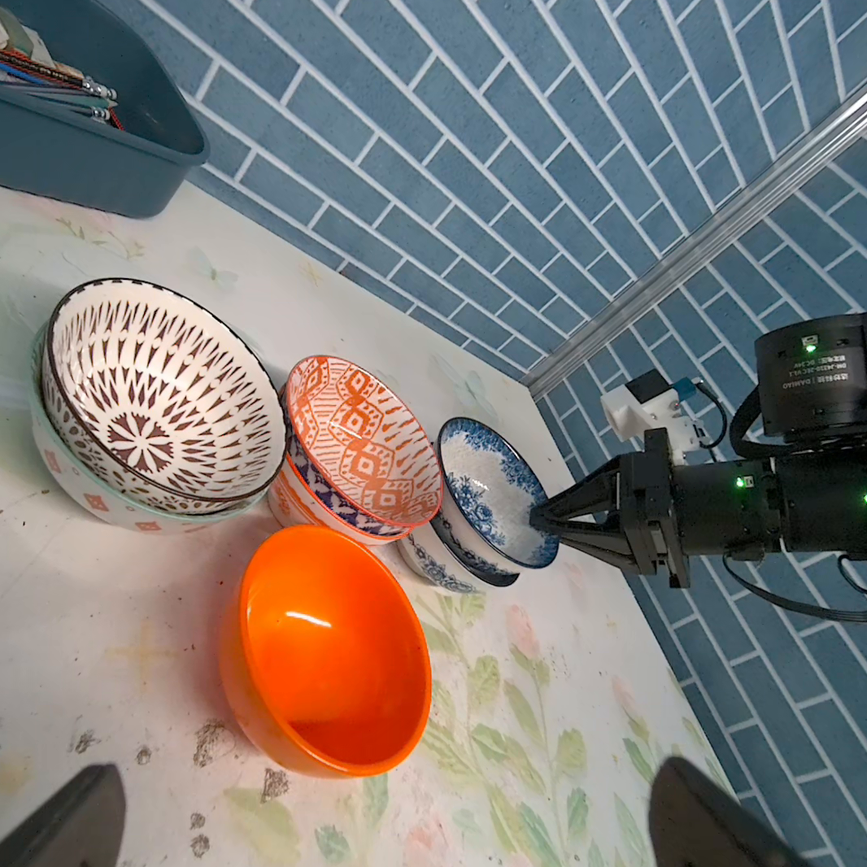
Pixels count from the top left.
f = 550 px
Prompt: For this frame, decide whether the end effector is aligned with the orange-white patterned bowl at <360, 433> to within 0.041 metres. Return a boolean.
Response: False

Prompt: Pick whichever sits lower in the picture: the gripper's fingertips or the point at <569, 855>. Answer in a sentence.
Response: The point at <569, 855> is lower in the picture.

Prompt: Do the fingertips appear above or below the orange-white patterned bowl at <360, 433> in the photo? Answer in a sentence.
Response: In the photo, the fingertips are below the orange-white patterned bowl at <360, 433>.

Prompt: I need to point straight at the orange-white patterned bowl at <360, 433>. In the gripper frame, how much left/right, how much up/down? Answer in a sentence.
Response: Aligning the claw with the orange-white patterned bowl at <360, 433> in the gripper's frame takes 0.016 metres left and 0.068 metres down.

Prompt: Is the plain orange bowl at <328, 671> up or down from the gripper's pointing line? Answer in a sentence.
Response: For pointing at the plain orange bowl at <328, 671>, the required vertical shift in the end effector's frame is down.

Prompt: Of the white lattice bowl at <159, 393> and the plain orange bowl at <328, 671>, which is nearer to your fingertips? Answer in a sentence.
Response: Of the white lattice bowl at <159, 393> and the plain orange bowl at <328, 671>, the one the claw is nearest to is the plain orange bowl.

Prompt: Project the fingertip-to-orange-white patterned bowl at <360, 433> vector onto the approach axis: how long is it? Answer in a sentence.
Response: Along the tool axis, the orange-white patterned bowl at <360, 433> sits beyond the tool tip by 0.281 metres.

